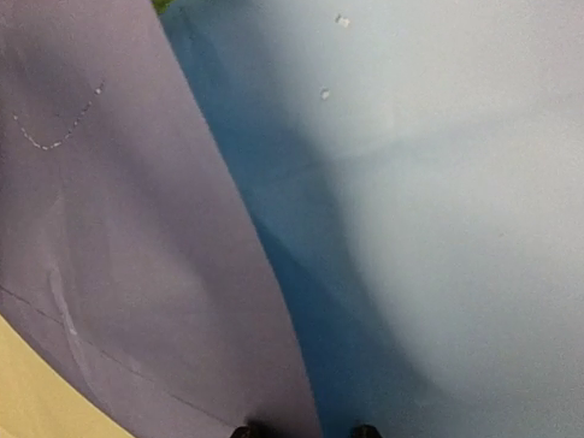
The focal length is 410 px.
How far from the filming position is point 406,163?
0.08 m

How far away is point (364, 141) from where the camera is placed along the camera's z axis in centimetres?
8.4

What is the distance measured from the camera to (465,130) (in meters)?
0.08

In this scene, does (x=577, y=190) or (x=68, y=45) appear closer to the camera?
(x=577, y=190)

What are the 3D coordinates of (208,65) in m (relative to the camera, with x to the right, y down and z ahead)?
(-0.020, -0.036, 0.092)

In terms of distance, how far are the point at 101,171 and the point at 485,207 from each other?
92 millimetres

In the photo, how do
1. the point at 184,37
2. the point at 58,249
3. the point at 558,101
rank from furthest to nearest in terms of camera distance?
the point at 58,249 > the point at 184,37 > the point at 558,101

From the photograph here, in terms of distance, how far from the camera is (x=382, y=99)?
0.08m

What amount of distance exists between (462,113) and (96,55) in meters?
0.09

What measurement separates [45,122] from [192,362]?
3.21 inches

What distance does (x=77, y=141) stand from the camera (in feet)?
0.33

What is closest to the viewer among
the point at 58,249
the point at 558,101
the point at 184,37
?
the point at 558,101

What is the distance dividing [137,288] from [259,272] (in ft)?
0.11

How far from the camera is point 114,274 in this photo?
0.10m

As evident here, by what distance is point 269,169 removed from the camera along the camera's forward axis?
3.63 inches

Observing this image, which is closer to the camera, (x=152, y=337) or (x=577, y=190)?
(x=577, y=190)

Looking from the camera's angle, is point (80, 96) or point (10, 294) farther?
point (10, 294)

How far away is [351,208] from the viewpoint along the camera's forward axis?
8.7 centimetres

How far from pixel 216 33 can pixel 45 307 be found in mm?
101

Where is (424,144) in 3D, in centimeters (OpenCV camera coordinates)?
(2.7, -1.5, 8.0)

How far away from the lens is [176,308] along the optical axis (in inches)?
3.76

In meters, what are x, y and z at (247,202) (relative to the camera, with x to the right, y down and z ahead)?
(-0.010, -0.004, 0.094)

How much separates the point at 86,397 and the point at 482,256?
0.438 ft
